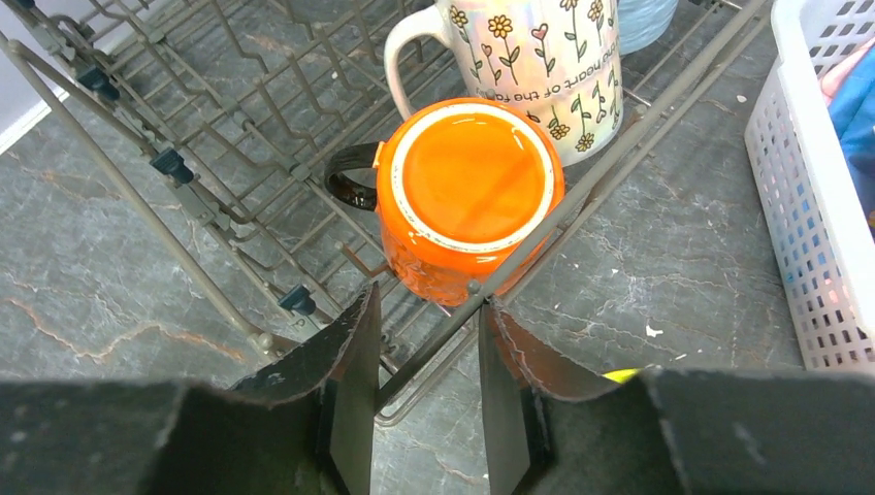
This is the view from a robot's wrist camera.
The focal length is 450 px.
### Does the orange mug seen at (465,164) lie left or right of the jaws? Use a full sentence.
From the hand's current position, the orange mug seen at (465,164) is to the right.

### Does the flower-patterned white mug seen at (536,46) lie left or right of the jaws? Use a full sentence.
From the hand's current position, the flower-patterned white mug seen at (536,46) is to the right.

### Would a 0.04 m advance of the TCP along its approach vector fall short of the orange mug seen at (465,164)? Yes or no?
yes

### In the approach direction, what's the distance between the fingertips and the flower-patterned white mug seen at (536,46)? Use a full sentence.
Looking down the gripper's axis, the fingertips are behind the flower-patterned white mug seen at (536,46) by 0.128 m.

